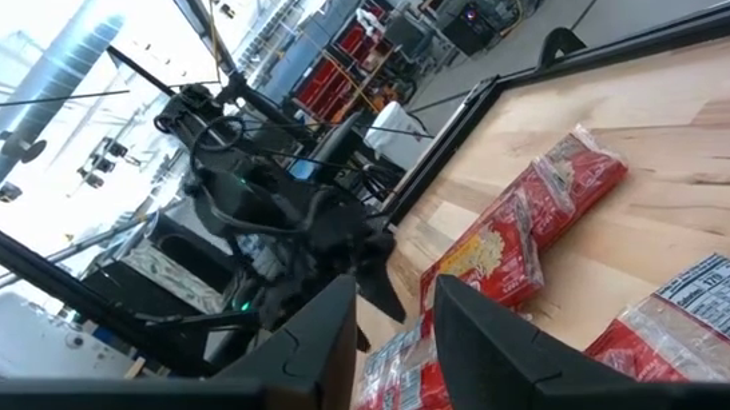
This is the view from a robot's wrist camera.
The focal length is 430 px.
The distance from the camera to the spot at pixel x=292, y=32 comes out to 4.74 metres.
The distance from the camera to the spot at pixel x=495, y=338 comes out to 0.07 metres.
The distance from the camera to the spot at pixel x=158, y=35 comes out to 4.22 metres.
